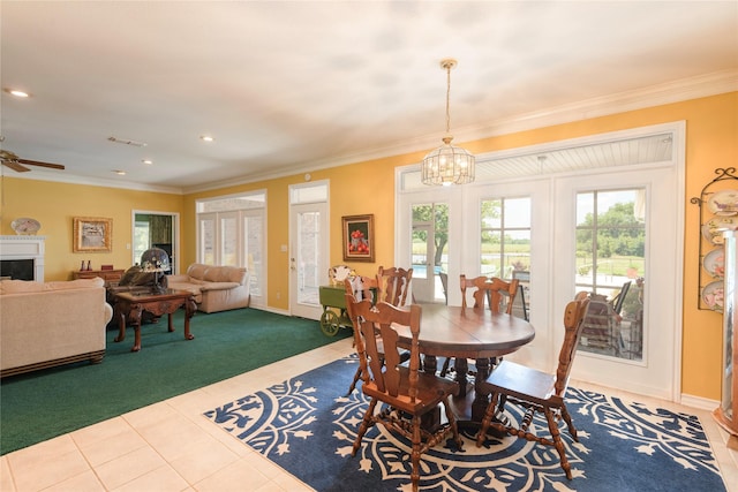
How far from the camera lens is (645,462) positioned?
197 cm

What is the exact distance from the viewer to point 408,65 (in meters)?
2.45

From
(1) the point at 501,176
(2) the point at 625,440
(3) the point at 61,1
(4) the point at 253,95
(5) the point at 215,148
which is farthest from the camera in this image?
(5) the point at 215,148

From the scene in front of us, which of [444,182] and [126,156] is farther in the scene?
[126,156]

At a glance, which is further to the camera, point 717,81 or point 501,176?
point 501,176

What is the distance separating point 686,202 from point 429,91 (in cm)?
223

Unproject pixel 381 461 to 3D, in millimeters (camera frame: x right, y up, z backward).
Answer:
(70, -1250, -1971)

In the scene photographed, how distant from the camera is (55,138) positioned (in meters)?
4.23

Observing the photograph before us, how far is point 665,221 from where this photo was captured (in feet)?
9.15

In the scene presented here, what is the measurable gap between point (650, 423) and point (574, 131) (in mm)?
2439

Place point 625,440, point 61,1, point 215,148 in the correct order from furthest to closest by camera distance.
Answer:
1. point 215,148
2. point 625,440
3. point 61,1

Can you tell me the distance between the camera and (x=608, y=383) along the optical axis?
3043 mm

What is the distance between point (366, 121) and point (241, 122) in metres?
1.36

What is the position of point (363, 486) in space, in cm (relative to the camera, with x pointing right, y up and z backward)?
(-3, -125, -177)

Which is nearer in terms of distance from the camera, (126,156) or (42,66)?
(42,66)

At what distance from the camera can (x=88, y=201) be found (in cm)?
673

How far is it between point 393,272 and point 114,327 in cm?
432

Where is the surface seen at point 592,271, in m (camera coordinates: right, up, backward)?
(2.06, -0.23, -3.14)

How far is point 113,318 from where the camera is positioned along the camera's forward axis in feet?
15.8

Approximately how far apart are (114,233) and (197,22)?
6.75m

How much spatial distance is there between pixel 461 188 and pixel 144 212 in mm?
7075

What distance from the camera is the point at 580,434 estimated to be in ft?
7.39

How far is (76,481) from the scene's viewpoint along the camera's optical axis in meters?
1.79
